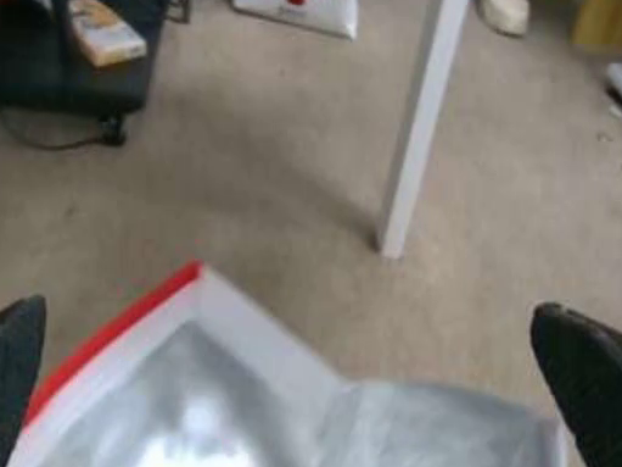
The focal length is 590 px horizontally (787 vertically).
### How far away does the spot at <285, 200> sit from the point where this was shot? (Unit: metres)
0.924m

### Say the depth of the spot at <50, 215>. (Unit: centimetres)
78.9cm

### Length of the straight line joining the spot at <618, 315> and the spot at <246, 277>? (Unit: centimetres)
53.2cm

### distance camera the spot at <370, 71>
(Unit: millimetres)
1303mm

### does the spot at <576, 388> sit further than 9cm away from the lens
yes

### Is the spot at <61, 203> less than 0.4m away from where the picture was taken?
no

